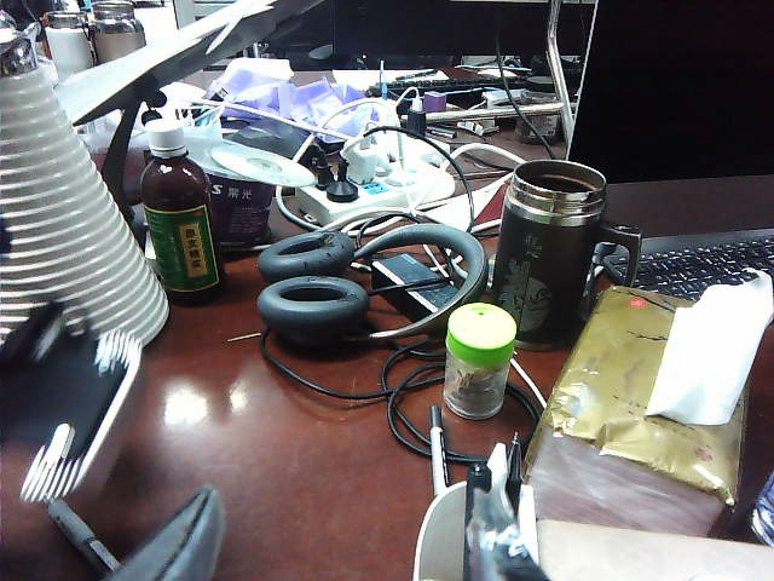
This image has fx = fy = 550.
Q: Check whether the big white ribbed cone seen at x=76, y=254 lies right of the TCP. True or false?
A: False.
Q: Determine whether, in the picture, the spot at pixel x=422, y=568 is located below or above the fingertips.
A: Below.
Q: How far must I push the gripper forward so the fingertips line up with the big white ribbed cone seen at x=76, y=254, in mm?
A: 318 millimetres.
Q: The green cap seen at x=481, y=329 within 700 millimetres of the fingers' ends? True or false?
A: True.
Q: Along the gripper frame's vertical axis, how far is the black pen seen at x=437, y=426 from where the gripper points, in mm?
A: Down: 217 millimetres.
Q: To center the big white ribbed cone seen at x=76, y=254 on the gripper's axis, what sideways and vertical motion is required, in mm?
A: Left: 248 millimetres, then down: 123 millimetres.
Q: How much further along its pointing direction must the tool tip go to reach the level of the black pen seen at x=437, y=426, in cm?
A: 23.1 centimetres.
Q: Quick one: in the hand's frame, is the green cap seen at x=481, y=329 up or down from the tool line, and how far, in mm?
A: Down: 155 millimetres.
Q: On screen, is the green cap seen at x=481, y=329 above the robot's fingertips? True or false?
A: True.
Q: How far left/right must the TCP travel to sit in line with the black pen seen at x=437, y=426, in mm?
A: Right: 36 millimetres.
